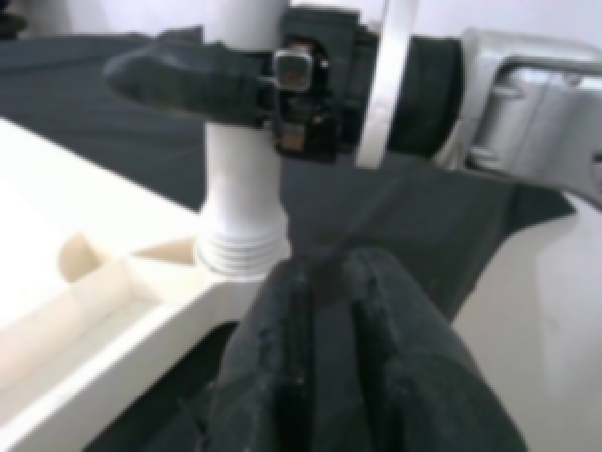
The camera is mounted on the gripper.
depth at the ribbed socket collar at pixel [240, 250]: 21.7 cm
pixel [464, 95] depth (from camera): 13.7 cm
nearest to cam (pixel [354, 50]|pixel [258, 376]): pixel [258, 376]
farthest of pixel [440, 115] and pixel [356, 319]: pixel [440, 115]
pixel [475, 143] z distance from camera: 14.7 cm
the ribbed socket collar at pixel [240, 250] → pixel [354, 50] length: 12.5 cm
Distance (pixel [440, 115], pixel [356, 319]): 9.5 cm
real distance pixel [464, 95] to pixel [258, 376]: 12.2 cm
